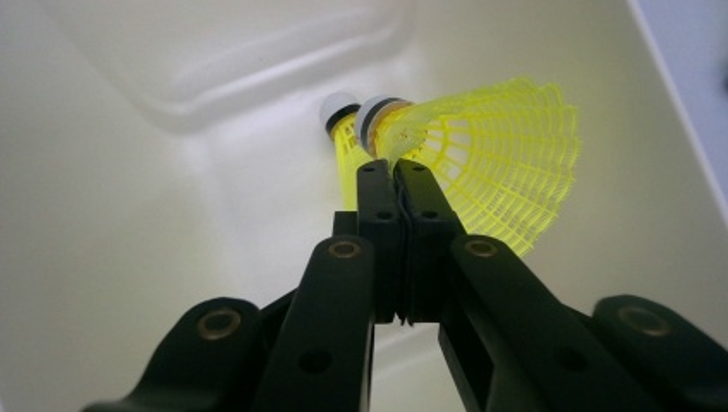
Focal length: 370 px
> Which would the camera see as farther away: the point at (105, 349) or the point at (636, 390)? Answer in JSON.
{"answer": "point at (105, 349)"}
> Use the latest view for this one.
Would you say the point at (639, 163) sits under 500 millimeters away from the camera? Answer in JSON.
{"answer": true}
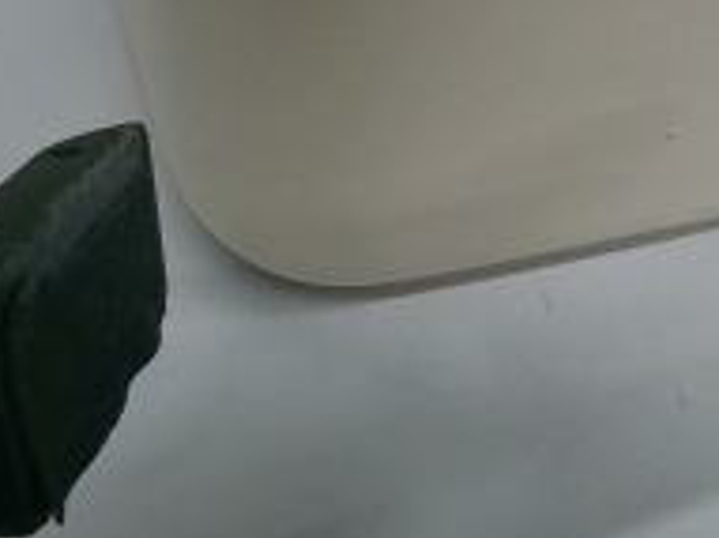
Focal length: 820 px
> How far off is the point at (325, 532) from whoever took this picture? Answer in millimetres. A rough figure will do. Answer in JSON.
{"answer_mm": 131}
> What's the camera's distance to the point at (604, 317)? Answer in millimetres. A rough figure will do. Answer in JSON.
{"answer_mm": 162}
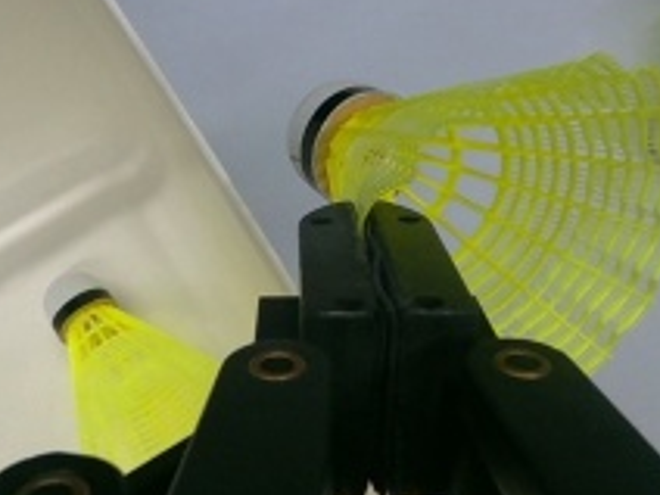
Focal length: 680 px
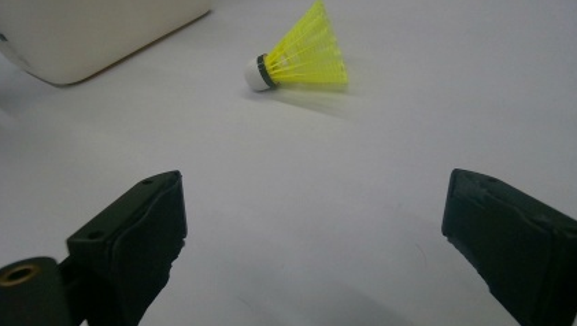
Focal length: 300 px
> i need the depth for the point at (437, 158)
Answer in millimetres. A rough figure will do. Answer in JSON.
{"answer_mm": 174}
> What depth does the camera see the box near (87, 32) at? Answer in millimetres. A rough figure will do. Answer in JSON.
{"answer_mm": 303}
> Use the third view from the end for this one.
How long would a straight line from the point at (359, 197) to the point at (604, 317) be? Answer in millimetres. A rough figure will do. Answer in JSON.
{"answer_mm": 64}
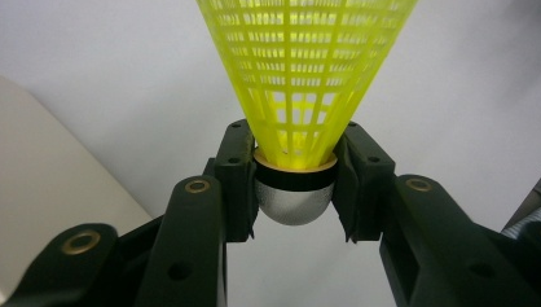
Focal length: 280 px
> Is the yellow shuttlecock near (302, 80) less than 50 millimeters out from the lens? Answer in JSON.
{"answer": false}
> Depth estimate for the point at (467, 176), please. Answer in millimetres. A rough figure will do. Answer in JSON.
{"answer_mm": 229}
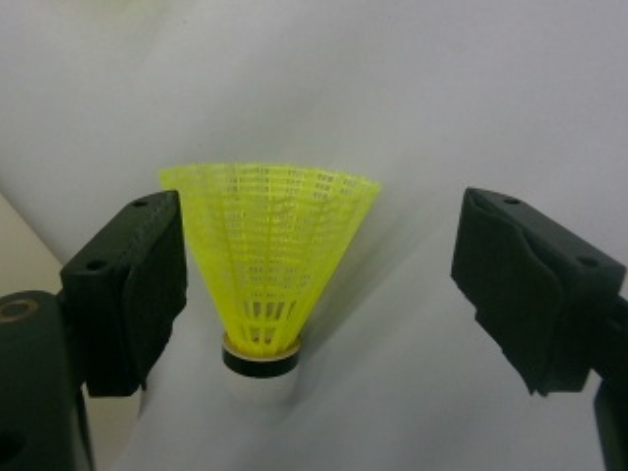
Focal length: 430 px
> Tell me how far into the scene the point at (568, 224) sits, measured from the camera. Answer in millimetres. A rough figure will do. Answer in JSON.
{"answer_mm": 151}
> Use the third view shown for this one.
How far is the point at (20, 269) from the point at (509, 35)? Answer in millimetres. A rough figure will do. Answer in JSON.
{"answer_mm": 249}
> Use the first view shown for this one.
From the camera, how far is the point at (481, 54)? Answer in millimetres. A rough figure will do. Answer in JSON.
{"answer_mm": 251}
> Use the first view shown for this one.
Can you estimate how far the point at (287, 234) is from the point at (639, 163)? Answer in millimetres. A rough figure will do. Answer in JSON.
{"answer_mm": 240}
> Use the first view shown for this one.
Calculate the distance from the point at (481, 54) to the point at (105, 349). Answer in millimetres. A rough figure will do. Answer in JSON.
{"answer_mm": 304}
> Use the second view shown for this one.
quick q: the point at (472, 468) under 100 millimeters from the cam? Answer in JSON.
{"answer": false}
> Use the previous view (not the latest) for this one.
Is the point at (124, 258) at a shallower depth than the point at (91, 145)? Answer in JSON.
{"answer": true}
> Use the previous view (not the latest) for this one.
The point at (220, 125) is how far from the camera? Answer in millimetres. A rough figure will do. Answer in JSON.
{"answer_mm": 226}
